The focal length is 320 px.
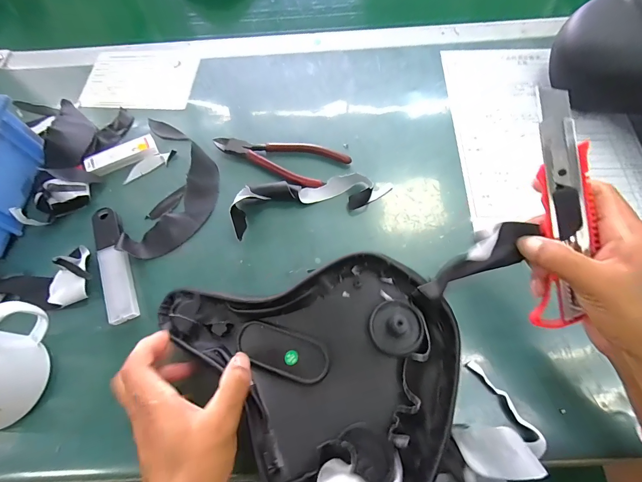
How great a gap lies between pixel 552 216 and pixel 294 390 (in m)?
0.23

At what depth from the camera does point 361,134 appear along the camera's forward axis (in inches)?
15.52

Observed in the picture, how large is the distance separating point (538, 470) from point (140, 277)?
0.38 metres

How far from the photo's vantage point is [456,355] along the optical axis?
0.781 ft

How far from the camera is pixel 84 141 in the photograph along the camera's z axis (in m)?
0.39

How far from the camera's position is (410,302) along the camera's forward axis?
0.815 feet

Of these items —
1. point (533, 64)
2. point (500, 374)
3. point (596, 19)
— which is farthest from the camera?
point (533, 64)

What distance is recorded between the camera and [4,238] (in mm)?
344

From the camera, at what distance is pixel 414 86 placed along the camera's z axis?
0.42 meters

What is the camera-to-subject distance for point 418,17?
111.8 centimetres

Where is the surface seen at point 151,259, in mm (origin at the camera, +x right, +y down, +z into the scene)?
(-175, 19, 332)

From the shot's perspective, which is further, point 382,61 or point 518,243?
point 382,61

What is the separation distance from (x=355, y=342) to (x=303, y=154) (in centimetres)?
23.1

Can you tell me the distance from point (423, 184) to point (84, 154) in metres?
0.40

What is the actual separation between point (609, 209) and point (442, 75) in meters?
0.30

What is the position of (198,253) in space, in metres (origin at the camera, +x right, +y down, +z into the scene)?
(-0.129, 0.013, 0.337)

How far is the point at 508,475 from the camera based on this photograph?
23.3 cm

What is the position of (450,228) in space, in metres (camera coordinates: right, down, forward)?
(0.138, -0.013, 0.340)

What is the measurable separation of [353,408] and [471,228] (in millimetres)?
219

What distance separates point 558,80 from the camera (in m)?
0.40

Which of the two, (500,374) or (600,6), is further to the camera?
(600,6)

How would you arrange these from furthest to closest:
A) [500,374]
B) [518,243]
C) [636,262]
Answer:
1. [500,374]
2. [518,243]
3. [636,262]

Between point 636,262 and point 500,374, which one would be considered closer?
point 636,262
